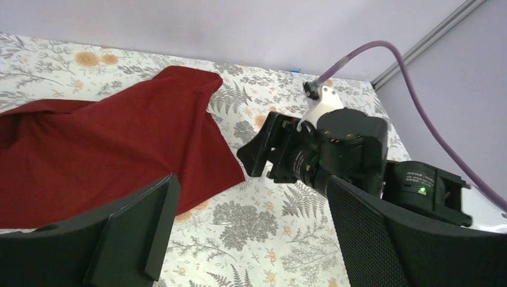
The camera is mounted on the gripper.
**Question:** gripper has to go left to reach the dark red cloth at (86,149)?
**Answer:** Yes.

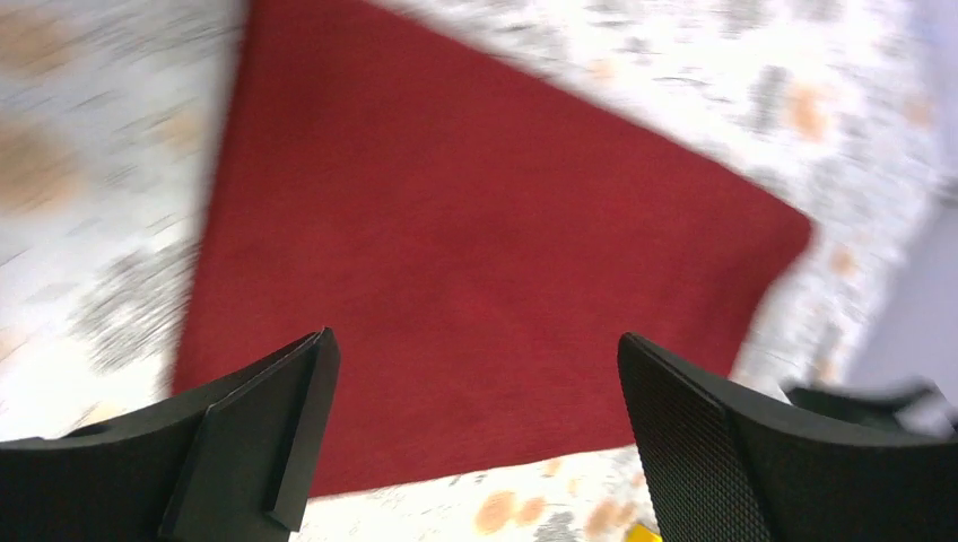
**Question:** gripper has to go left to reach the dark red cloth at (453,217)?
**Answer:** Yes.

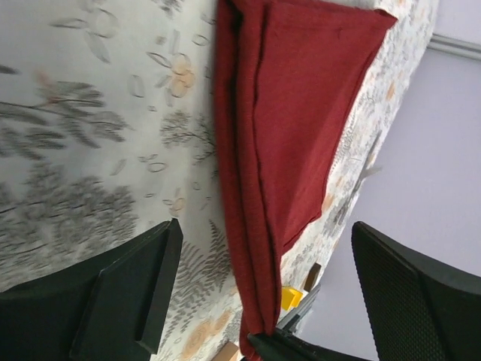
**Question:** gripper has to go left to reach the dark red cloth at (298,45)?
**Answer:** No.

